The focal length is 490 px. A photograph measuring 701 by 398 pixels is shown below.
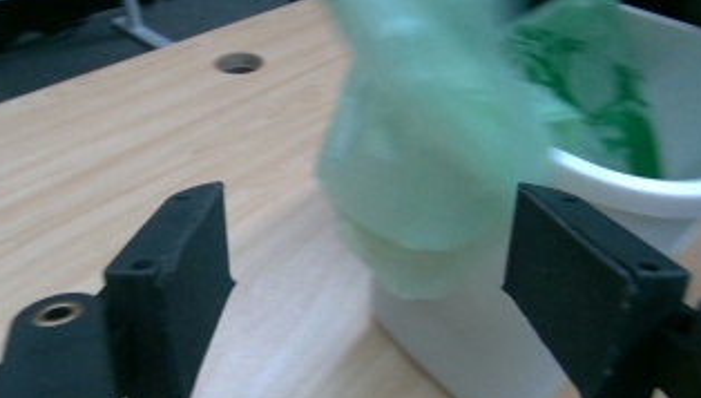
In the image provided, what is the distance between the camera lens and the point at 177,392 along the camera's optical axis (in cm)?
7.8

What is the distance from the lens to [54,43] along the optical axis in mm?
1915

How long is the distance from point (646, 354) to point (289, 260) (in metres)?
0.241

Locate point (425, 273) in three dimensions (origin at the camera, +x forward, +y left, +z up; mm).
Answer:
(169, -26, -26)

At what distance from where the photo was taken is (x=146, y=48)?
1.934 m

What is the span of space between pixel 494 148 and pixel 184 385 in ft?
0.320

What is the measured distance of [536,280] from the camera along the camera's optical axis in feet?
0.320

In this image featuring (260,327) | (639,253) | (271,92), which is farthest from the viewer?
(271,92)

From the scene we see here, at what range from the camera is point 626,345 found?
2.93 inches

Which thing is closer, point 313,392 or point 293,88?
point 313,392

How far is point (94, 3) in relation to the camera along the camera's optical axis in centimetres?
208.2

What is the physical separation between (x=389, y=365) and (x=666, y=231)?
0.162m

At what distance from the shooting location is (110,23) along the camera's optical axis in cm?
208.4

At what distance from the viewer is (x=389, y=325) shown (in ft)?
0.843

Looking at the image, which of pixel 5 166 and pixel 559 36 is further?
pixel 5 166

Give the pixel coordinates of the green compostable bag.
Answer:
(427, 133)

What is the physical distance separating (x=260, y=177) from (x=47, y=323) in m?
0.294

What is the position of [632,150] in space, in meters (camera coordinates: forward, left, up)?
(0.206, -0.117, 0.020)
